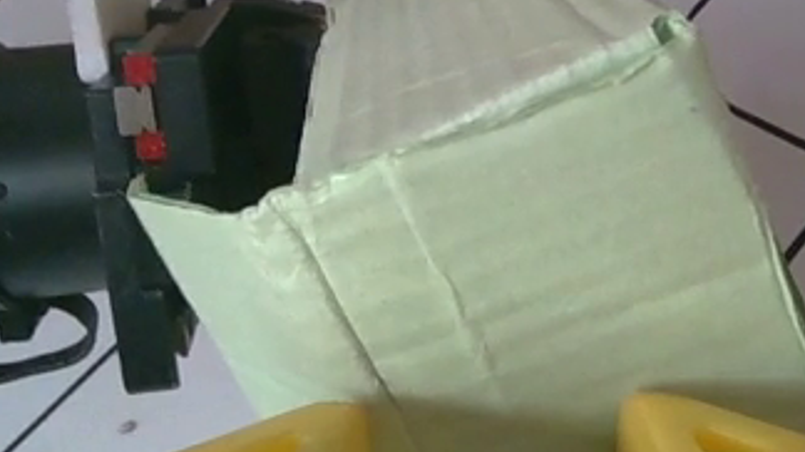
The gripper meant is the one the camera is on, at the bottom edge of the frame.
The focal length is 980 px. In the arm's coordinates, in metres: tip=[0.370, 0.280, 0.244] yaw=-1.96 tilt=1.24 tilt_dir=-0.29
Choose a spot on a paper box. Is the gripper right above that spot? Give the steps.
Paper box: at (515, 239)
Going straight down, the gripper lands at: (495, 449)
Offset right in the image: about 0.008 m
Offset up in the image: about 0.010 m
Image right, in the arm's axes = (cos(yaw), sin(yaw)) = (cos(-1.96), sin(-1.96)) = (-0.379, -0.925)
Image up, in the arm's axes = (-sin(yaw), cos(yaw)) = (0.925, -0.379)
Move = offset right * image right + offset up * image up = 0.008 * (-0.379, -0.925) + 0.010 * (0.925, -0.379) = (0.006, -0.011) m
New position = tip + move = (0.370, 0.280) + (0.006, -0.011) = (0.376, 0.269) m
Distance to move = sqrt(0.006^2 + (-0.011)^2) = 0.013 m
Lined up (within 0.02 m)? 0.013 < 0.02, so yes
